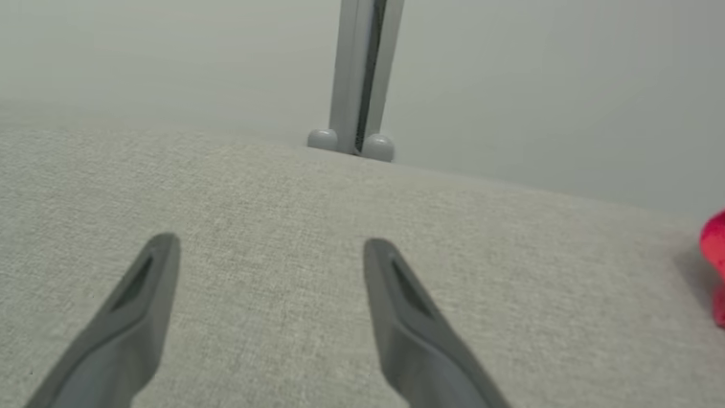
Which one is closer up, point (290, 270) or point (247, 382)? point (247, 382)
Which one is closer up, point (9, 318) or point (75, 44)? point (9, 318)
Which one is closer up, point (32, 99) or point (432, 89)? point (432, 89)
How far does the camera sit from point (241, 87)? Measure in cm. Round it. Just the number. 58
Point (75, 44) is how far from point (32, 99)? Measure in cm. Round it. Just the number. 14
